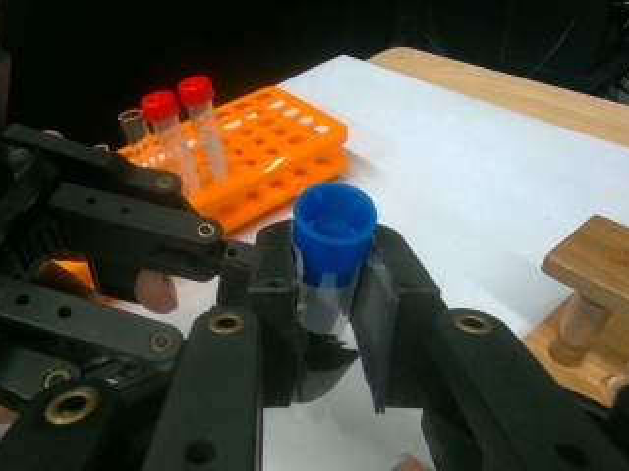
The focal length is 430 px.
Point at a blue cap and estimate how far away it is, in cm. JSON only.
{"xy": [337, 216], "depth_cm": 7.9}
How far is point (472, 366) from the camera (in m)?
0.057
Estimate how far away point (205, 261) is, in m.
0.129
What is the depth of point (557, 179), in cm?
31.6
